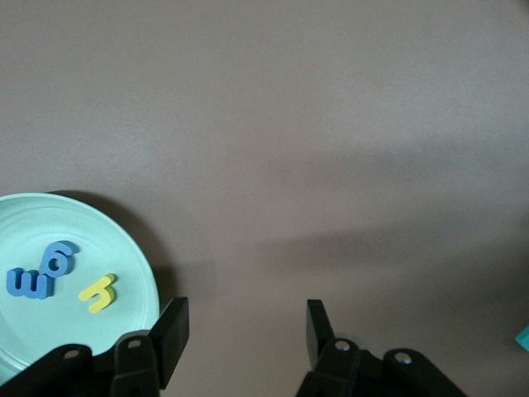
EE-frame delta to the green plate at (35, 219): Left 19.5 cm, up 3.6 cm and forward 12.1 cm.
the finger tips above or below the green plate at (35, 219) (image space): Below.
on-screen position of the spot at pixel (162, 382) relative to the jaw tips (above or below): Below.
